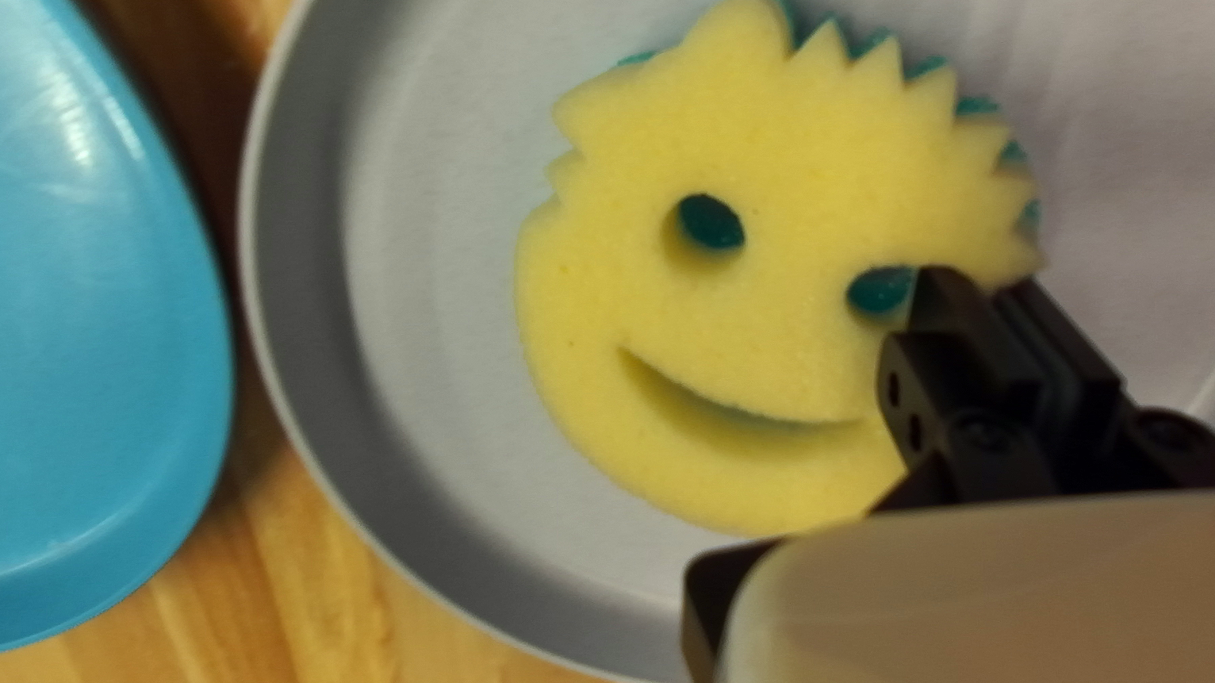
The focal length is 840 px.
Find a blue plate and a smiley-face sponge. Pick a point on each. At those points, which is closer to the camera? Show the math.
Blue plate: at (51, 321), depth ≈ 20.3 cm
Smiley-face sponge: at (776, 175), depth ≈ 14.9 cm
Comparison: 14.9 < 20.3
Answer: smiley-face sponge
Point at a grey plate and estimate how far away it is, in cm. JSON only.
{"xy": [1178, 41], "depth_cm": 17.7}
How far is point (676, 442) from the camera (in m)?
0.172
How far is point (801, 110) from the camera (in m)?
0.144
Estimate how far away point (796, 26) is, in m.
0.174
